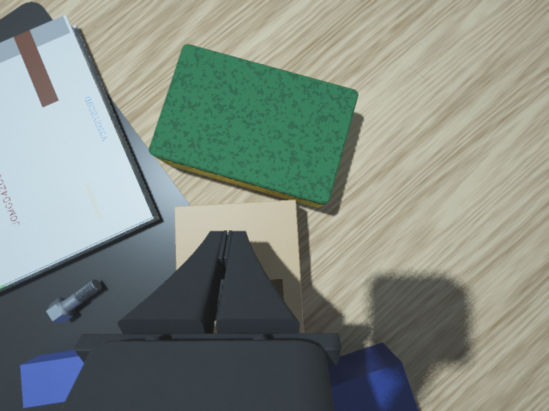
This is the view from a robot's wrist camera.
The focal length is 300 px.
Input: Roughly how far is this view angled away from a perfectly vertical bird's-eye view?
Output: 5 degrees
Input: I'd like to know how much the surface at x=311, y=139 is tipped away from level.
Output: 0 degrees
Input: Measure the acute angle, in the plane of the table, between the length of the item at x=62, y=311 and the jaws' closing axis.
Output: 36 degrees
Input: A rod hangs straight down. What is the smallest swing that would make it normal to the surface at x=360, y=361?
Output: 90 degrees
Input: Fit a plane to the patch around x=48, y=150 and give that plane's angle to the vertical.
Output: 90 degrees
